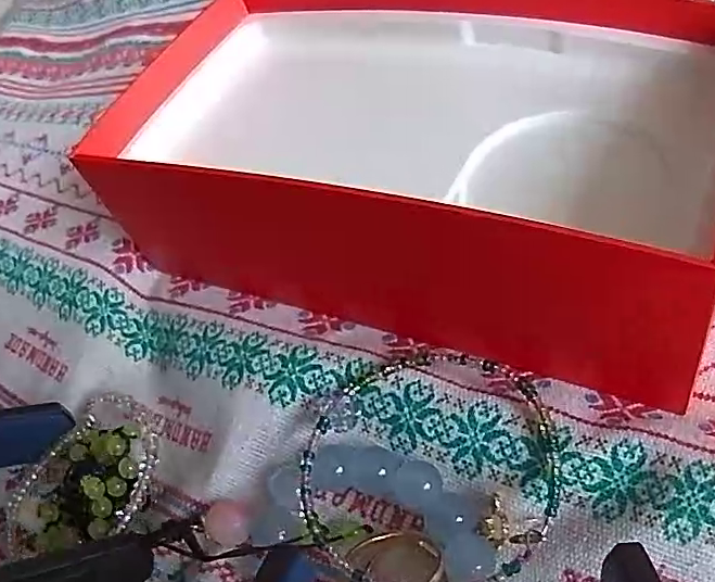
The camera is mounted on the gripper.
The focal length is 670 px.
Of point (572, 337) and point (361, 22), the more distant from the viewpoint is point (361, 22).
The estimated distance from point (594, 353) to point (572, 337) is 7 mm.
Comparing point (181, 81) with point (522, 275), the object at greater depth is point (181, 81).
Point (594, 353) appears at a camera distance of 141 mm.
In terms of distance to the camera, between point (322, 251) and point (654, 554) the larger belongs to point (322, 251).
